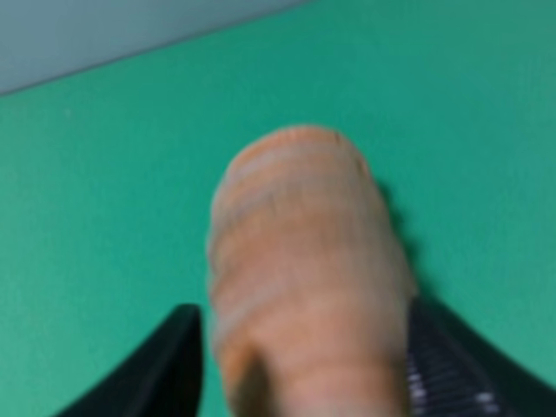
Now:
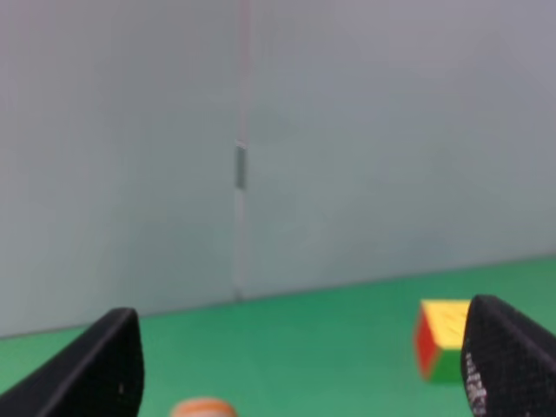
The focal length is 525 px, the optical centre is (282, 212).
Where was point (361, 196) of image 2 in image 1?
out of view
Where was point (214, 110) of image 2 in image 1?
out of view
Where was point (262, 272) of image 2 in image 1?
out of view
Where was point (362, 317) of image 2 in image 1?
out of view
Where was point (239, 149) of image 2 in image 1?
out of view
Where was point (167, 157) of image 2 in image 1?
out of view
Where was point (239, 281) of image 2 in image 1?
out of view
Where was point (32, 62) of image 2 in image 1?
out of view
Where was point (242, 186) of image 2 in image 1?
out of view
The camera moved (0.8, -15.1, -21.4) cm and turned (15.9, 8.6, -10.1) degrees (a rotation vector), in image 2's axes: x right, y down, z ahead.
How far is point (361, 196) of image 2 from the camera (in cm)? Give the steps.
In image 1: out of view, so can't triangulate
Depth by eye ~ 61.3 cm
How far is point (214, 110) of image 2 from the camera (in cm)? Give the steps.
In image 1: out of view, so can't triangulate
Depth by eye ~ 50.3 cm
